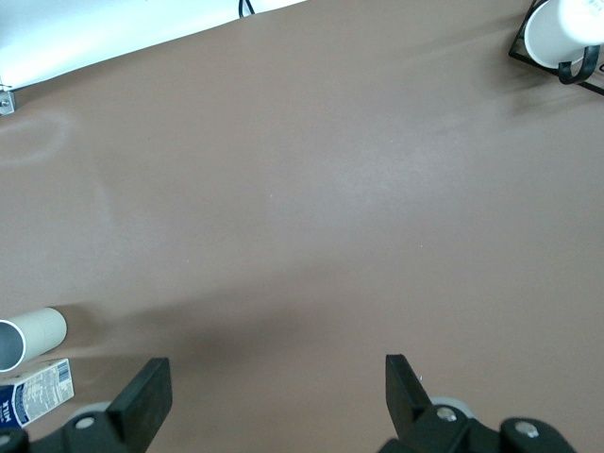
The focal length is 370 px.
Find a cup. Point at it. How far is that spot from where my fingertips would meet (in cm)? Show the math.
Where the fingertips would meet: pixel (280, 360), depth: about 16.4 cm
Cup: pixel (30, 334), depth: about 57.4 cm
Ahead = object depth - fingertip depth = 57.4 - 16.4 = 41.0 cm
Right of the fingertips: about -42.4 cm
Down from the fingertips: about 11.0 cm
Straight-line distance = sqrt(ahead^2 + right^2 + down^2) = sqrt(41.0^2 + (-42.4)^2 + 11.0^2) = 60.0 cm
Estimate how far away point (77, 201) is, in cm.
65.7
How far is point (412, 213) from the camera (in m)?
0.604
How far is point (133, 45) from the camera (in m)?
0.633
